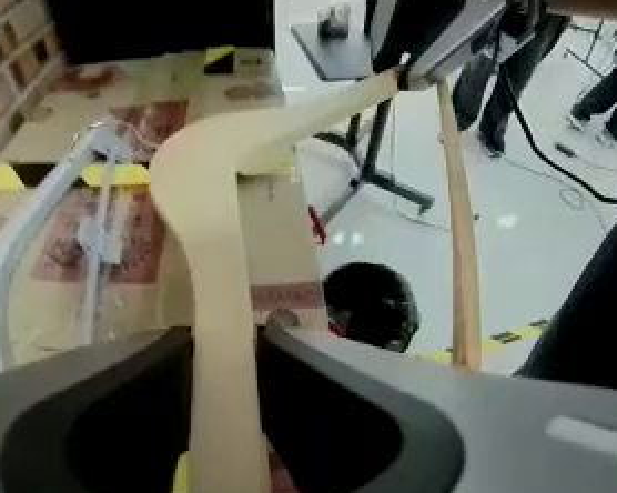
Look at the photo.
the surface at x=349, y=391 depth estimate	7.6 centimeters.
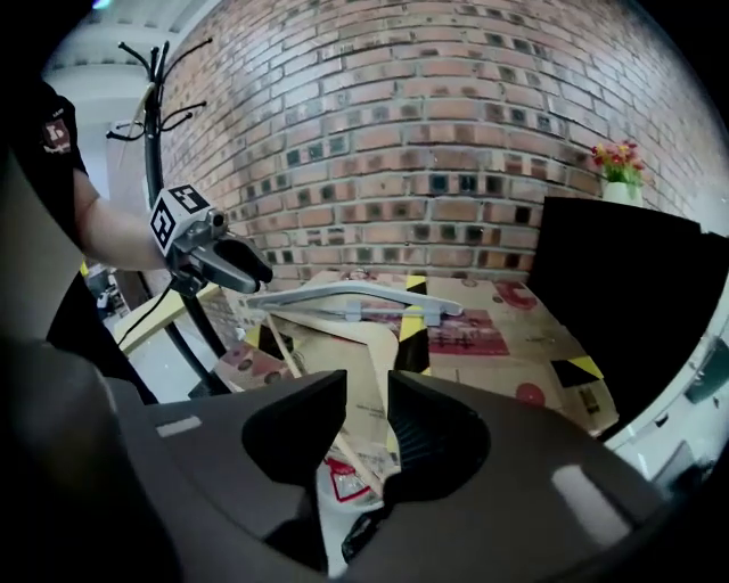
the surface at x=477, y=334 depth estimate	25.9 centimeters.
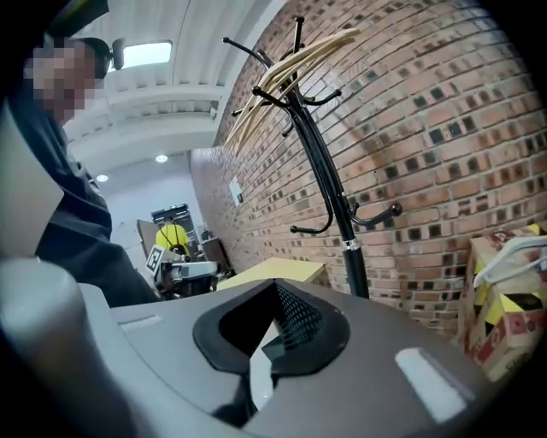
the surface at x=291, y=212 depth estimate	86.6 centimeters.
